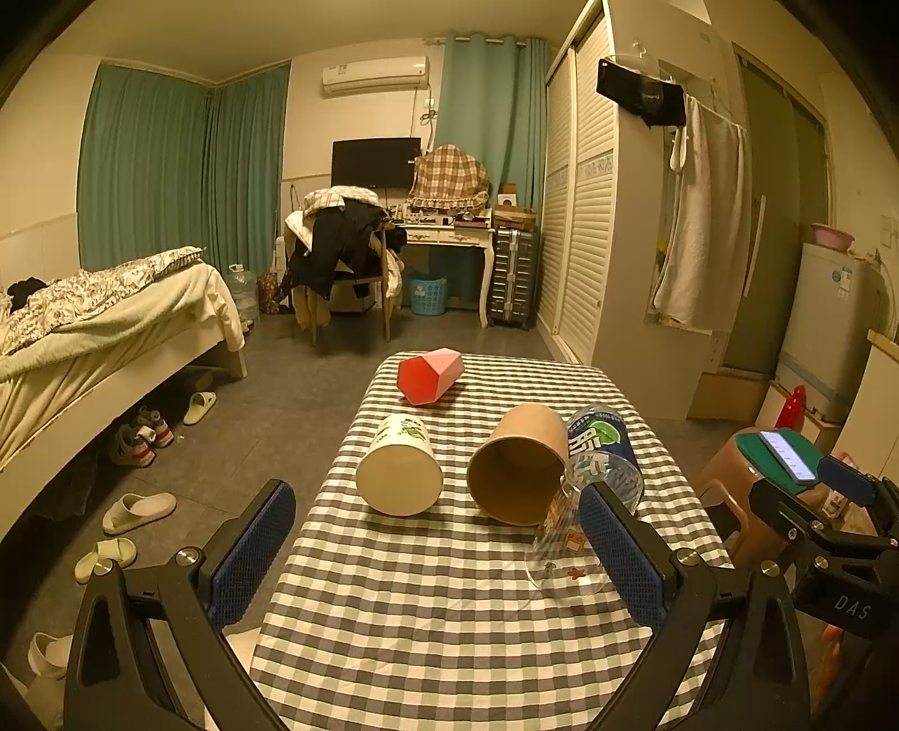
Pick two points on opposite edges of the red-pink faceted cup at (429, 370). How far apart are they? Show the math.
Real span ≈ 6.3 cm
Opposite edges: (425, 352), (436, 401)
Span in pixels = √((436 - 425)² + (401 - 352)²) = 50 px
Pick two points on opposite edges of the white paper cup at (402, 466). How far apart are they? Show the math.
Real span ≈ 7.0 cm
Opposite edges: (368, 448), (443, 489)
Span in pixels = √((443 - 368)² + (489 - 448)²) = 85 px
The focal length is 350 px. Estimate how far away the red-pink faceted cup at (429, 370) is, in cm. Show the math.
Depth = focal length · real span / span in pixels = 350 · 6.3 / 50 = 44.1 cm
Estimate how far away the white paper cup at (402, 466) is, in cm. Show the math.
Depth = focal length · real span / span in pixels = 350 · 7.0 / 85 = 28.8 cm
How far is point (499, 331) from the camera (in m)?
2.38
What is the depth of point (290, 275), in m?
1.80
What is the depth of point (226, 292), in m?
1.35
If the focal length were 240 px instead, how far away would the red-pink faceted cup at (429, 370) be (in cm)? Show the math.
Depth = focal length · real span / span in pixels = 240 · 6.3 / 50 = 30.2 cm
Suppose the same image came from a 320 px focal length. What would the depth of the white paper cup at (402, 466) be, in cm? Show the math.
Depth = focal length · real span / span in pixels = 320 · 7.0 / 85 = 26.4 cm
